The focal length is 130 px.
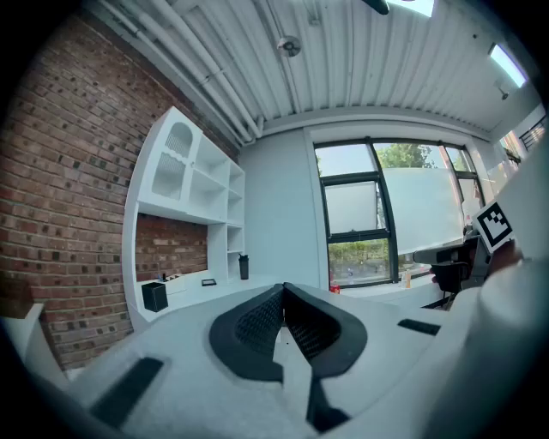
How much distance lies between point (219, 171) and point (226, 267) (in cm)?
91.0

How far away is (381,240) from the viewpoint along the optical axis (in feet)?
4.80

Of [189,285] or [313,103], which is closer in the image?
[189,285]

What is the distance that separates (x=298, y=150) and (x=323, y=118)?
626 mm

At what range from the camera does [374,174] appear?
1557 mm

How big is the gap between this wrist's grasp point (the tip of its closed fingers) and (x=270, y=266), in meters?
1.44

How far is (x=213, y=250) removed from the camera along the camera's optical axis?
1.06 metres

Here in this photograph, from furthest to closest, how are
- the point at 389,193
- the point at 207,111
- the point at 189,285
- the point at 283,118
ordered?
the point at 283,118
the point at 389,193
the point at 207,111
the point at 189,285

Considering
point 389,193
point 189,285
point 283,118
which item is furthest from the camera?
point 283,118

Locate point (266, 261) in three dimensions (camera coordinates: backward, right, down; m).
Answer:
(-1.477, -0.137, 0.503)

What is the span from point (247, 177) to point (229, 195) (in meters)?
0.60

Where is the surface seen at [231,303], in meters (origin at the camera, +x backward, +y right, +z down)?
(-0.076, -0.031, 0.057)

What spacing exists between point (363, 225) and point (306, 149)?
128.5 centimetres

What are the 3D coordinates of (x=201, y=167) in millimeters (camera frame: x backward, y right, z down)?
(-1077, -728, -490)

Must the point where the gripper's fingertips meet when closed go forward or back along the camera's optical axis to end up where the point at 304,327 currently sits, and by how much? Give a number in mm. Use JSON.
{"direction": "back", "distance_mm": 35}

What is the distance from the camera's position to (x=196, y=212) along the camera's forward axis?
774 mm

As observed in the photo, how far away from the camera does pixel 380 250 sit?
1442 mm

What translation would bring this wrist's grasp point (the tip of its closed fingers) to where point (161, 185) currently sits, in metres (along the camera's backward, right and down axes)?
(-0.427, -0.620, -0.231)

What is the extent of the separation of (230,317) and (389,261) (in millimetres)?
2077

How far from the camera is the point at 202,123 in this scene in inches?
45.44

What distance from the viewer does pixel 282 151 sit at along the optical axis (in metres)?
1.72

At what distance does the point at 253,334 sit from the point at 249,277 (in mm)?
1186

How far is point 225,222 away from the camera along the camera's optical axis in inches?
42.00

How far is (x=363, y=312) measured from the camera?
5.6 cm

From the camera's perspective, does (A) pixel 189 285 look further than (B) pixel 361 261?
No

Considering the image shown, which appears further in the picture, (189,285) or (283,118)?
(283,118)

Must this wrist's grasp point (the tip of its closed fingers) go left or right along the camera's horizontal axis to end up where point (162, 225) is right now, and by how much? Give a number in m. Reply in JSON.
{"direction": "left", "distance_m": 0.855}
